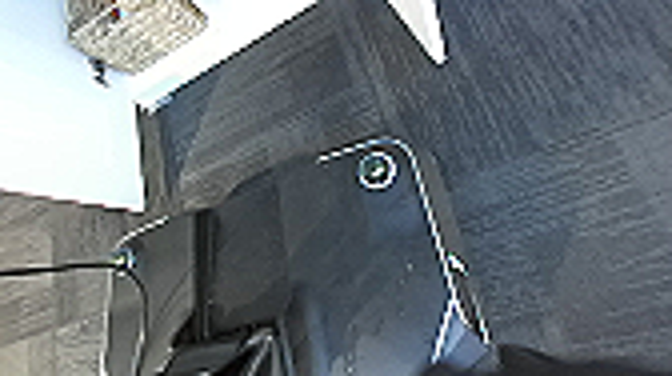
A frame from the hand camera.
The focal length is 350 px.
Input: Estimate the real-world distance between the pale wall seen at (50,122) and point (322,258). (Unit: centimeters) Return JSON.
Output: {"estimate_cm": 76.9}
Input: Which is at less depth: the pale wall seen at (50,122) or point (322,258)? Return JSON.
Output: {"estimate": "point (322,258)"}
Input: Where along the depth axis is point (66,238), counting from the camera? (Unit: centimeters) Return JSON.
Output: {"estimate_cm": 120.2}
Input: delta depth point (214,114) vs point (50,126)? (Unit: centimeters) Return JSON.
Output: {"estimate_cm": 21.1}
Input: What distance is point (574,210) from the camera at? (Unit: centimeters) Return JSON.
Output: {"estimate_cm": 64.4}
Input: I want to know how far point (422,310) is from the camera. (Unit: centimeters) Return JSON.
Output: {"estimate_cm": 43.3}
